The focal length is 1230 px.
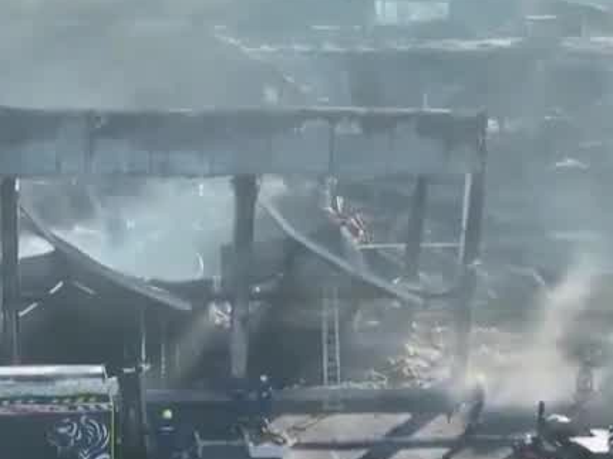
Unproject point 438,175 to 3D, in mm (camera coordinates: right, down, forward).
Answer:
(2955, -1203, 28974)

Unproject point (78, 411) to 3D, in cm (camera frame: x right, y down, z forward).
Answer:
(-410, 329, 2175)

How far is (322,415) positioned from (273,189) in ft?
61.3

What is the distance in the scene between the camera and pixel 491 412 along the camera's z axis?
2912 centimetres

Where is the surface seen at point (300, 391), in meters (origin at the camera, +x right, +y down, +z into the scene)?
(-0.15, 3.89, 29.46)

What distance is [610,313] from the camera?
3757cm

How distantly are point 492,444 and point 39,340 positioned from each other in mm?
10646

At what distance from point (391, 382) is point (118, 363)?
6.83 m

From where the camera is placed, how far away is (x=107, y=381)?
75.6ft

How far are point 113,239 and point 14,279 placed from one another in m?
14.1

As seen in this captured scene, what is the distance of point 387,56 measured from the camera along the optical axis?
2919 inches

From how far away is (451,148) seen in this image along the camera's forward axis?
28.9m

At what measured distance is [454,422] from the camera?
93.6ft

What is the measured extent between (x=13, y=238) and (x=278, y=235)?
10.1 meters

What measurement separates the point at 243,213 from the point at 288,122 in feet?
7.45

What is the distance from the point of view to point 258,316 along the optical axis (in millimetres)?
30395

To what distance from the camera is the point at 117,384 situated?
2373 cm

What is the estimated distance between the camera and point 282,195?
45.5 meters
